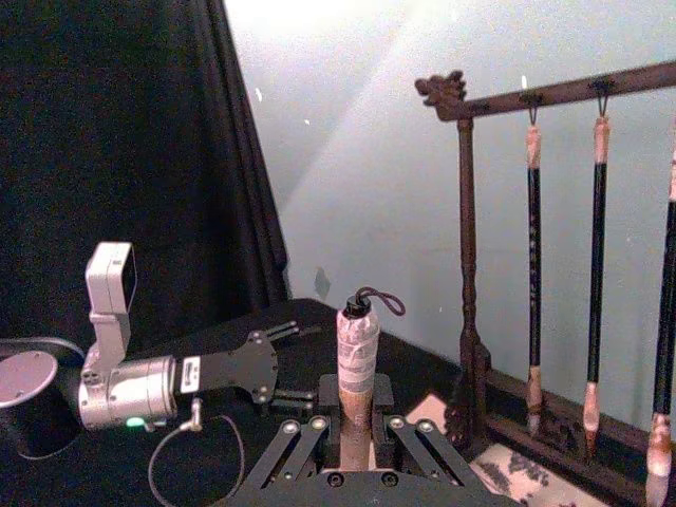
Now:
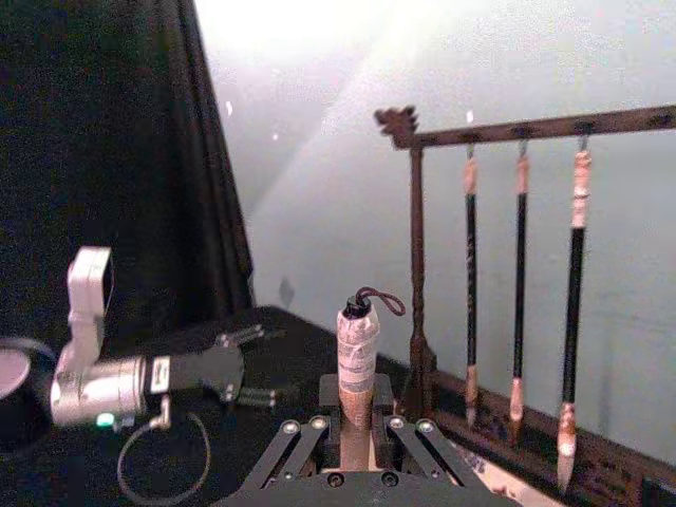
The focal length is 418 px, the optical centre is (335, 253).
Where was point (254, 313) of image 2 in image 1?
[288, 307]
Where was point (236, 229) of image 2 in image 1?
[269, 220]
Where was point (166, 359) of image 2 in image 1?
[196, 358]
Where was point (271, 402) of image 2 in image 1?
[309, 405]
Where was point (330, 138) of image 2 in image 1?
[366, 117]
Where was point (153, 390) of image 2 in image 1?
[183, 391]
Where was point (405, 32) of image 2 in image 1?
out of view
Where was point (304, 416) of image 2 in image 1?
hidden
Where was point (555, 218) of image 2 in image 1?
[644, 191]
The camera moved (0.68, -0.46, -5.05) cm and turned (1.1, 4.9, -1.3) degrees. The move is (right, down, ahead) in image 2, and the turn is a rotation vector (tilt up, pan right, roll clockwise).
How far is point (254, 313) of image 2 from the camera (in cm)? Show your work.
In image 1: (288, 307)
Lens distortion: small
Without the rotation = (288, 307) rotated by (-1.1, -4.9, 1.3) degrees = (250, 314)
Disparity in x = 250 - 254 = -4 px, too small to triangulate
Depth by eye: about 94.8 cm
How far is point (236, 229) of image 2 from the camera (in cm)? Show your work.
In image 1: (269, 220)
Lens distortion: small
Without the rotation = (269, 220) rotated by (-1.1, -4.9, 1.3) degrees = (233, 226)
Disparity in x = 233 - 236 = -3 px, too small to triangulate
Depth by eye: about 100.1 cm
